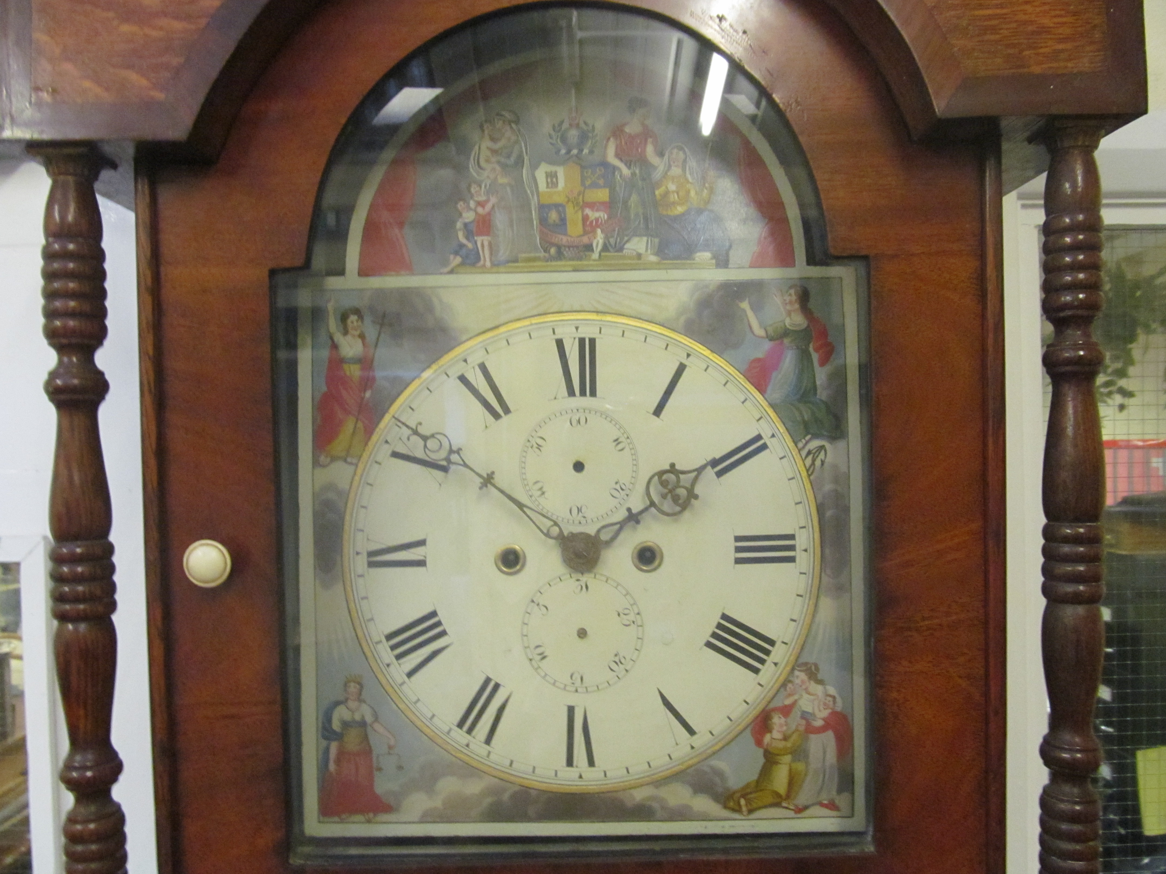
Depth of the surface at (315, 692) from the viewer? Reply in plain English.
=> From the viewpoint of this photo, the surface at (315, 692) is 707 millimeters away.
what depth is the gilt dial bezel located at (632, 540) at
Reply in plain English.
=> In camera coordinates, the gilt dial bezel located at (632, 540) has a depth of 717 millimeters.
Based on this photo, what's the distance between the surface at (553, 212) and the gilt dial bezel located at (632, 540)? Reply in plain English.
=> As the crow flies, the surface at (553, 212) to the gilt dial bezel located at (632, 540) is 205 millimeters.
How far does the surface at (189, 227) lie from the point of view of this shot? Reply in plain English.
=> The z-distance from the camera to the surface at (189, 227) is 680 millimeters.
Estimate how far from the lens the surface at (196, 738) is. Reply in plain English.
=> From the viewpoint of this photo, the surface at (196, 738) is 678 millimeters away.
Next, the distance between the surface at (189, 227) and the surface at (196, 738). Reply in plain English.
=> Going straight from the surface at (189, 227) to the surface at (196, 738) covers 295 millimeters.
